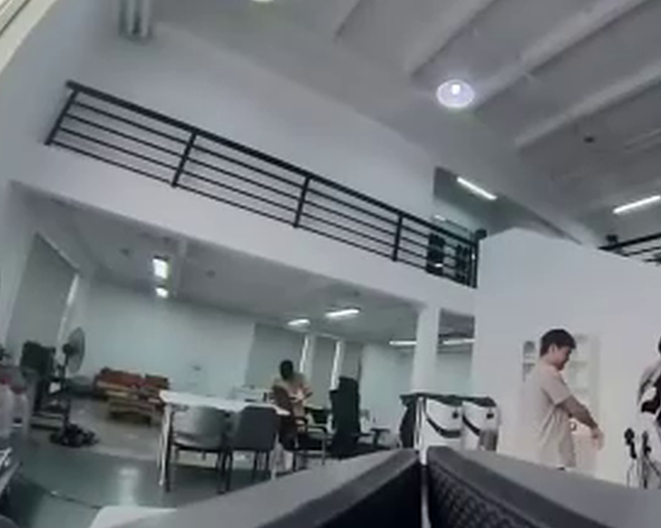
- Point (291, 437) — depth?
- 327.8 centimetres
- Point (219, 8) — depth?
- 452.0 centimetres
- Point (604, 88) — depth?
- 442.5 centimetres
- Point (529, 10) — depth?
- 387.9 centimetres
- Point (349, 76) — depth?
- 519.5 centimetres
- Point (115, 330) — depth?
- 631.9 centimetres
